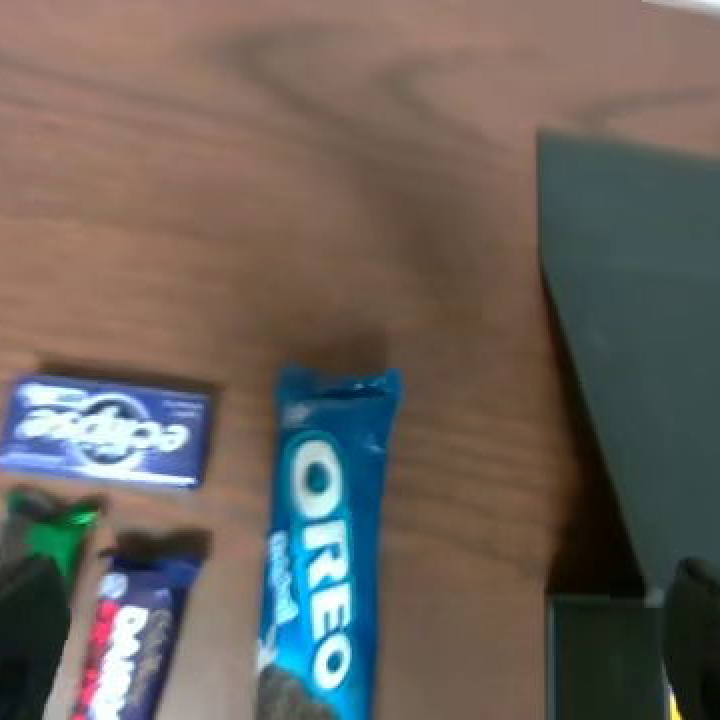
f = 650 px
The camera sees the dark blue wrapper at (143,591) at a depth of 24.2 cm.
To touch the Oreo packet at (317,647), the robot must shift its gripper 1.4 cm to the left, 11.4 cm down and 8.6 cm forward.
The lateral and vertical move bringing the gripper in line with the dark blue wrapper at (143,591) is 8.0 cm to the left and 11.1 cm down.
